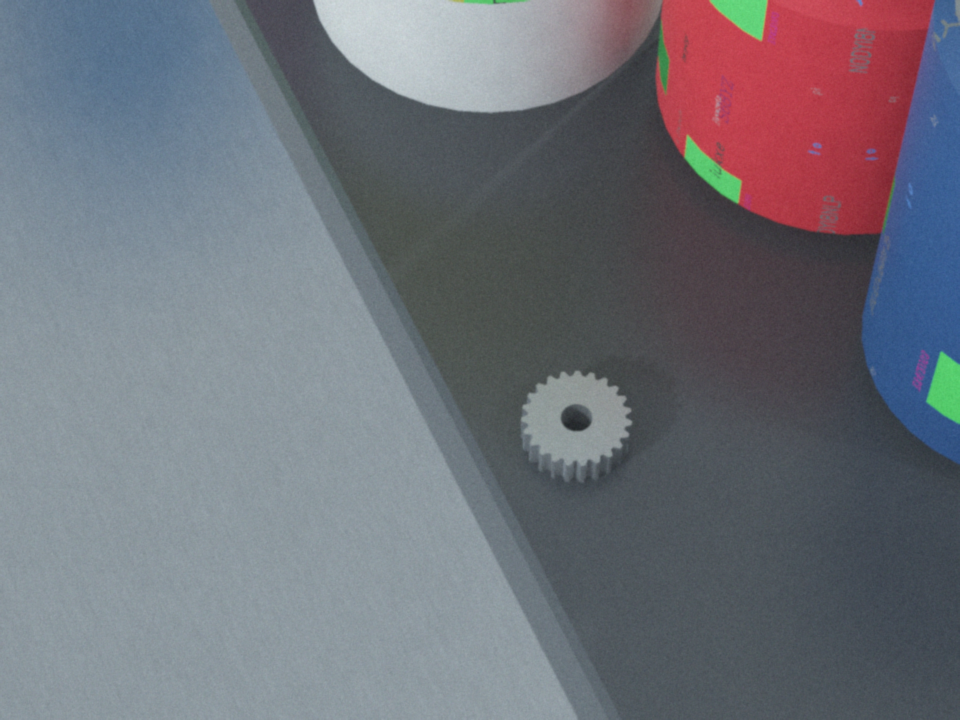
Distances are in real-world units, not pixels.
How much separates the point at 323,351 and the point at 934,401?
33.32 inches

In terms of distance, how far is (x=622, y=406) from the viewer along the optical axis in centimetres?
55.6

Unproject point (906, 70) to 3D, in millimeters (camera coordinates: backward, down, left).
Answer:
(-531, -60, -89)

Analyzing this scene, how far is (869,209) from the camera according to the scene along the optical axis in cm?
57.3

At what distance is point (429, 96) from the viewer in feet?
1.989

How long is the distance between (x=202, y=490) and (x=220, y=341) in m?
0.091

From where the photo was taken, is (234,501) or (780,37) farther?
(234,501)

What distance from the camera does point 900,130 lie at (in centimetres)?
54.9

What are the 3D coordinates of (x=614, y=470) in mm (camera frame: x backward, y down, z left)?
(-556, 24, -29)

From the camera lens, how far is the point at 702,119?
1.883 feet

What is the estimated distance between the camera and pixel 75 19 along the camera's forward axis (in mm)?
1486

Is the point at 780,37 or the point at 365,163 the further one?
the point at 365,163

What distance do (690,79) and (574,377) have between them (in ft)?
0.237

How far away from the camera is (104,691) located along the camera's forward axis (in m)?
1.261

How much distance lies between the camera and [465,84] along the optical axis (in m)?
0.599

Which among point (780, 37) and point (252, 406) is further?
point (252, 406)

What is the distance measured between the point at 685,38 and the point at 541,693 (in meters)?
0.736
